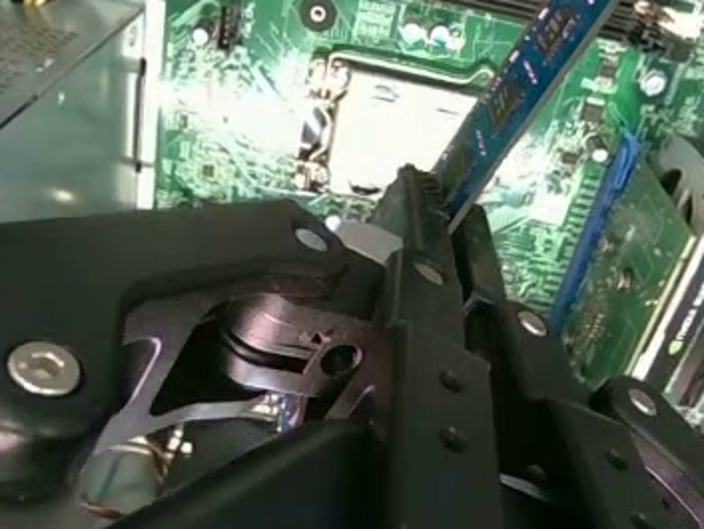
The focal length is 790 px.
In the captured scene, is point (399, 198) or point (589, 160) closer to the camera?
point (399, 198)

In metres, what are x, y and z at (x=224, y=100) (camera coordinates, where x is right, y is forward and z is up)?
(-0.044, 0.278, 0.057)

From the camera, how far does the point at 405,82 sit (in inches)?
10.45

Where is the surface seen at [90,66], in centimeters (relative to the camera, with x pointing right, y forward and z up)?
(-7.5, 22.8, 5.7)

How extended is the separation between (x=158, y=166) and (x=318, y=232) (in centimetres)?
18.8

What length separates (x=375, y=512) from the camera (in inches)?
2.96

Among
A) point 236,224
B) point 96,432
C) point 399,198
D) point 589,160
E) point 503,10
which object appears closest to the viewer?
point 96,432

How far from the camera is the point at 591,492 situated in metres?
0.088

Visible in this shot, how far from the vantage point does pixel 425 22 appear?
259mm

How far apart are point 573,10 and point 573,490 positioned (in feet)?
0.307

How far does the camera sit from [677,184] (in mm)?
238

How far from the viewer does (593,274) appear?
0.280m

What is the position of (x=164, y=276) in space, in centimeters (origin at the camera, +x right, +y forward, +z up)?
(-2.2, 9.5, -0.1)

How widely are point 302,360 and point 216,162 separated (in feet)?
0.611

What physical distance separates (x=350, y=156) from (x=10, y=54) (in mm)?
113

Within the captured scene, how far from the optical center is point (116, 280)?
90 millimetres

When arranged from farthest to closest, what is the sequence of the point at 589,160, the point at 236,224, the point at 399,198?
the point at 589,160 > the point at 399,198 > the point at 236,224

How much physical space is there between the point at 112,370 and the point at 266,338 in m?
0.037

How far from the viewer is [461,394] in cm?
9.5

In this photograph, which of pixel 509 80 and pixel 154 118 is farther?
pixel 154 118

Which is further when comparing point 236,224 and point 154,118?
point 154,118

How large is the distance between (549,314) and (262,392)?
21.9cm

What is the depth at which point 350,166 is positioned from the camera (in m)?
0.281
